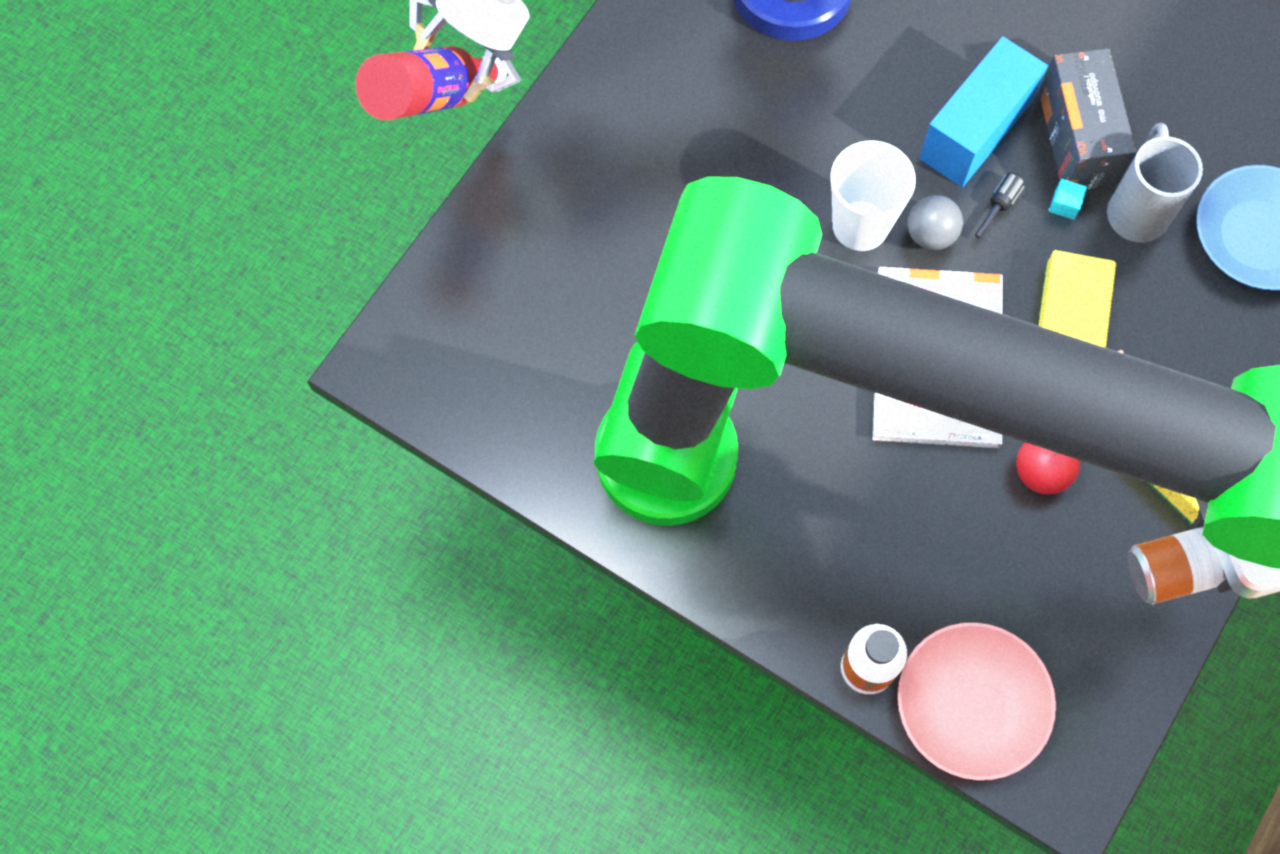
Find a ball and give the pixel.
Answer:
(935, 222)

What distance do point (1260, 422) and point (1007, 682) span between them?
47.9cm

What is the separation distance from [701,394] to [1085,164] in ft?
1.97

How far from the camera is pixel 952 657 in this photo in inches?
59.50

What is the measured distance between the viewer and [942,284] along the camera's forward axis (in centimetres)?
163.1

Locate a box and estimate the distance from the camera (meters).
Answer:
(1087, 119), 1.626 meters

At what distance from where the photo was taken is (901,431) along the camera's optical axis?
1.58 metres

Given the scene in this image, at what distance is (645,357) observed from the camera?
131.1 cm

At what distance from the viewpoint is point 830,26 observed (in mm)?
1738

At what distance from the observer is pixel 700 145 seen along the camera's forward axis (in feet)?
5.59

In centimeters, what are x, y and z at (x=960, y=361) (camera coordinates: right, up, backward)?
(22.6, 4.6, -110.5)

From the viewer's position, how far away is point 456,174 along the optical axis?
255.1 cm

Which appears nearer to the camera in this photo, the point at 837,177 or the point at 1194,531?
the point at 1194,531

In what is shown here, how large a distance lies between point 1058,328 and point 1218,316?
18.1 cm

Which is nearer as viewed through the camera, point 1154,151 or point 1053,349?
point 1053,349

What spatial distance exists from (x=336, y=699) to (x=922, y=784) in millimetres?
850

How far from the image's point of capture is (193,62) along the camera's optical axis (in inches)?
103.37

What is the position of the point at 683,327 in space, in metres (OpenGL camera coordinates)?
(0.030, 0.069, -1.094)

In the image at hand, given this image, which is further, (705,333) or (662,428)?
(662,428)
